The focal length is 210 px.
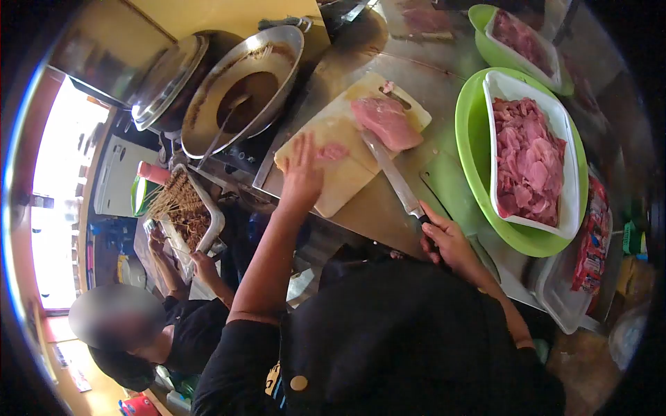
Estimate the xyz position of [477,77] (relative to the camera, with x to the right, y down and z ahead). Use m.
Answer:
(0.270, -0.263, 0.273)

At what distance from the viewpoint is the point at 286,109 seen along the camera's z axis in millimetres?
555

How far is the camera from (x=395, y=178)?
38.0 centimetres

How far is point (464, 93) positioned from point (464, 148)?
0.111 m

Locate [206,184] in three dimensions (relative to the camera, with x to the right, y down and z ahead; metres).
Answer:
(-0.505, -0.124, 0.714)

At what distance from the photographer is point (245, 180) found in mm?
667

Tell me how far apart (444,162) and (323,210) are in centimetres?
28.9

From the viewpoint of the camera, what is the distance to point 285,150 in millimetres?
428

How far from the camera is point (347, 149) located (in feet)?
1.402

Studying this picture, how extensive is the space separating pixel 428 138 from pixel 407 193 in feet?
0.534

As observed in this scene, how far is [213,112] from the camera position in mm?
562

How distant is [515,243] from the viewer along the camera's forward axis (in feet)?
0.805

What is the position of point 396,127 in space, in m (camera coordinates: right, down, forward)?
(0.120, -0.177, 0.390)

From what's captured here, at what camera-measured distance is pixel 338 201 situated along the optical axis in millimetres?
427

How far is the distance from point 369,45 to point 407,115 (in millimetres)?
279

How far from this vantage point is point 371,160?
41.8 centimetres

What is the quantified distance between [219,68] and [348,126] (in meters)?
0.550
